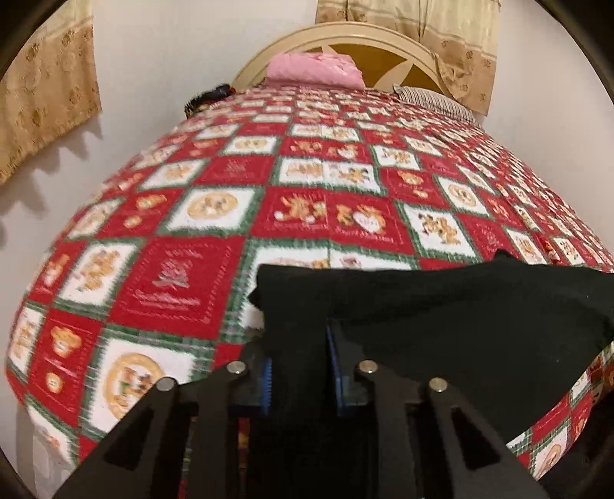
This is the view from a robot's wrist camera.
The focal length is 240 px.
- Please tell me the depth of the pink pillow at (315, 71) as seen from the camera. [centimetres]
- 98.2 centimetres
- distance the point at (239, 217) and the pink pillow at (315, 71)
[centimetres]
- 127.2 centimetres
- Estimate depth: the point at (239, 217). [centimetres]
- 22.2 centimetres
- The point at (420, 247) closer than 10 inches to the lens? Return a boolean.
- true
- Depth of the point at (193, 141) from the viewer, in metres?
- 0.387 metres
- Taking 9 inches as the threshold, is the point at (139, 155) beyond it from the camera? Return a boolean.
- true
